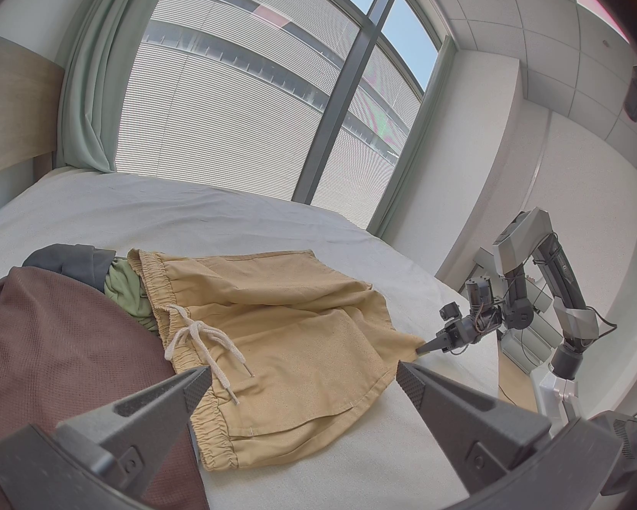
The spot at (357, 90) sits 132.5 cm from the camera.
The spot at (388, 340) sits 36.1 cm from the camera.
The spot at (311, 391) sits 21.3 cm from the camera.
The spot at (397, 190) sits 202.7 cm from the camera.
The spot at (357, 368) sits 26.8 cm from the camera.
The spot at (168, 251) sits 33.2 cm from the camera.
